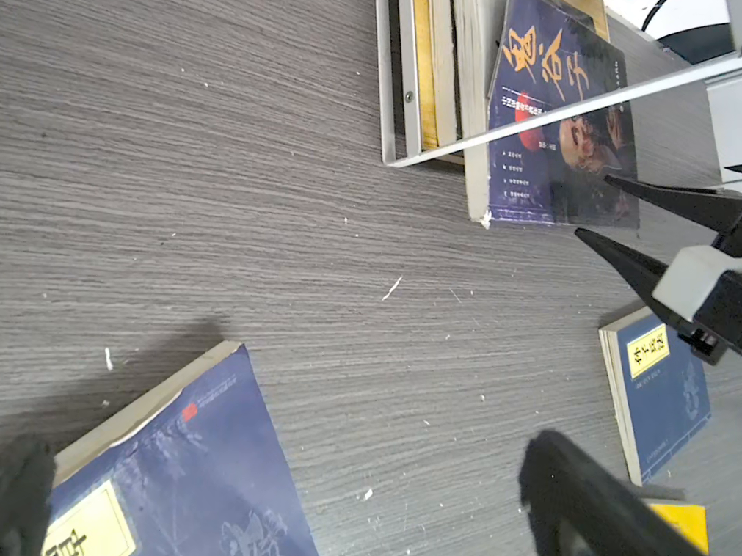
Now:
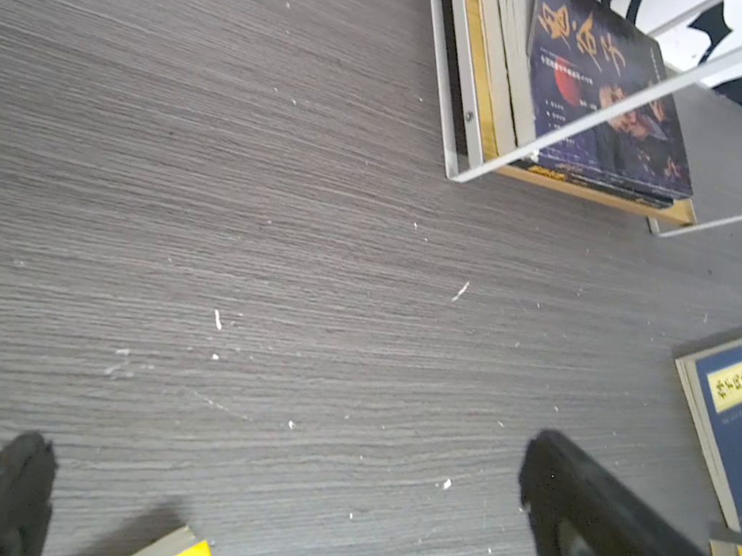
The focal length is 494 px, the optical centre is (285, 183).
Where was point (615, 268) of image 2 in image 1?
[550, 244]
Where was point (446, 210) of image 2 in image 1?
[380, 200]
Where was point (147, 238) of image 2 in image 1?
[14, 273]
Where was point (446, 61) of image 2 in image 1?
[387, 25]
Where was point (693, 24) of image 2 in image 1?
out of view
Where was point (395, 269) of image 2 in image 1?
[321, 273]
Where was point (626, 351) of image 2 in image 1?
[554, 328]
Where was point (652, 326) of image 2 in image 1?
[580, 299]
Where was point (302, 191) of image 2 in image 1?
[213, 193]
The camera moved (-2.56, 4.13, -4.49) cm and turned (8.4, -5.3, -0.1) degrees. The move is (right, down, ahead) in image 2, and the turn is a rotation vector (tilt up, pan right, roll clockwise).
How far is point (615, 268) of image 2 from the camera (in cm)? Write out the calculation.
In image 1: (550, 244)
Lens distortion: small
Without the rotation = (550, 244) rotated by (-8.4, 5.3, 0.1) degrees = (621, 326)
Shift in y = 326 - 268 = 58 px
Pixels from centre = 326 - 183 = 143 px
Depth = (focal length * move down - pixels from centre * move ahead) / shift = (494 * 4.13 - 143 * (-4.49)) / 58 = (2040.22 - (-642.07)) / 58 = 2682.29 / 58 = 46.2 cm
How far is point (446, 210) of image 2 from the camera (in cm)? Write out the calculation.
In image 1: (380, 200)
Lens distortion: small
Without the rotation = (380, 200) rotated by (-8.4, 5.3, 0.1) degrees = (430, 275)
Shift in y = 275 - 210 = 65 px
Pixels from centre = 275 - 183 = 92 px
Depth = (focal length * move down - pixels from centre * move ahead) / shift = (494 * 4.13 - 92 * (-4.49)) / 65 = (2040.22 - (-413.08)) / 65 = 2453.3 / 65 = 37.7 cm
